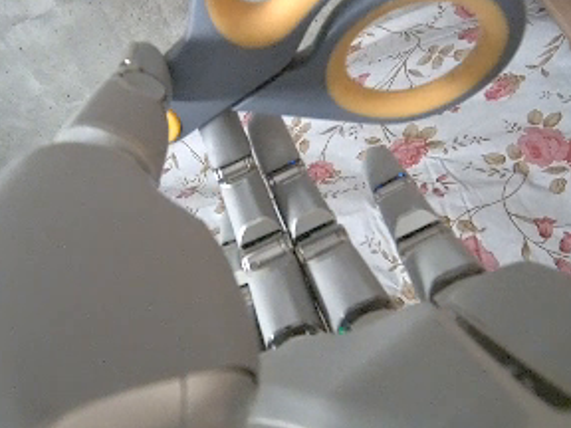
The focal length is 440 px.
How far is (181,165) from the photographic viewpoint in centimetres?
82.5

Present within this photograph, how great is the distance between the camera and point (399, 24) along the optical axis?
0.828 meters

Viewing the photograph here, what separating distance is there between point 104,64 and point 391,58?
632 mm

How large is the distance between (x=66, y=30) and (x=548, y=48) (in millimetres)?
887

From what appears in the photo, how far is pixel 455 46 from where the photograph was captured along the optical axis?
723 millimetres

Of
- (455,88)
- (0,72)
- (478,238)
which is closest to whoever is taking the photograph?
(455,88)

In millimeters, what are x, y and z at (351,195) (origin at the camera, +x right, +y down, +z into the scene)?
(87, -23, 629)

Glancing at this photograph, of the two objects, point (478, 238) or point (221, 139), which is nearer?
point (221, 139)

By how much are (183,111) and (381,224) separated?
462 millimetres

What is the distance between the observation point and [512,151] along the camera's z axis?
0.603 m

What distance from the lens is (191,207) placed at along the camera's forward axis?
0.727 meters

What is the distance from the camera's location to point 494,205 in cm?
55.9

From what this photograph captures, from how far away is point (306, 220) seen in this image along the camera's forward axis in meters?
0.138

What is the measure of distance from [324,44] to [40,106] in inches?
45.03

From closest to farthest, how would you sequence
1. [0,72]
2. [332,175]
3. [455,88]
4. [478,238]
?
[455,88], [478,238], [332,175], [0,72]

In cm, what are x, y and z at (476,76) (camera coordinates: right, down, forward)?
(5.3, -3.6, 13.4)

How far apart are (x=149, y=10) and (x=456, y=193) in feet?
2.270

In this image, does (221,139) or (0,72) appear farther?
(0,72)

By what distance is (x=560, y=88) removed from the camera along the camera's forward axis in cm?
63.1

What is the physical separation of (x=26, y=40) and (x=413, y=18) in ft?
2.653

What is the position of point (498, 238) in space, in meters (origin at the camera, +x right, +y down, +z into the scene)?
(0.234, 0.027, 0.529)

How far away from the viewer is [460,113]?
66.2 cm
